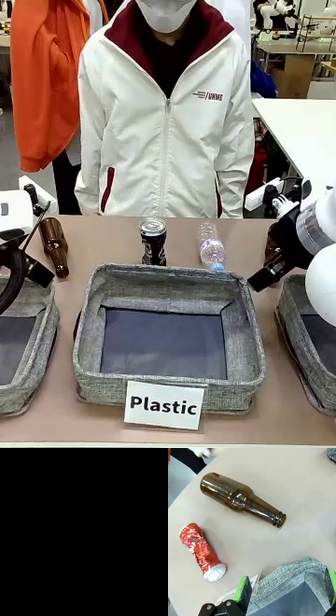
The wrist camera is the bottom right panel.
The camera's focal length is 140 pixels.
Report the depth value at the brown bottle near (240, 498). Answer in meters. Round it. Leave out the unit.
0.22
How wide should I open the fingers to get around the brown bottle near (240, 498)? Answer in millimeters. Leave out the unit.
47
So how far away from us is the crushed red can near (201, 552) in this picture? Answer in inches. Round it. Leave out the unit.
10
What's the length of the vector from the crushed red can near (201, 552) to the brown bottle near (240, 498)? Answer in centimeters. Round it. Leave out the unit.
13
